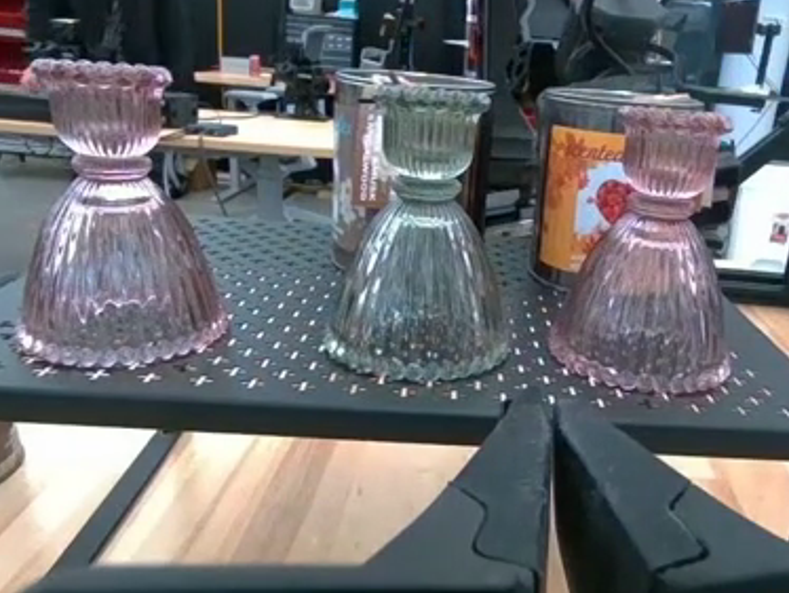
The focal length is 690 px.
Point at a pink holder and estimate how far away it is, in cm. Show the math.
Pixel: (638, 332)
Edges: (639, 108), (639, 389)
Size in pixels = 389 − 108 = 281 px
Actual size ≈ 9.4 cm
Distance = focal length × actual size / size in pixels = 690 × 9.4 / 281 = 23.1 cm
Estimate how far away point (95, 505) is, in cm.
35.5
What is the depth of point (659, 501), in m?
0.07
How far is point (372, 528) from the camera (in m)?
0.36
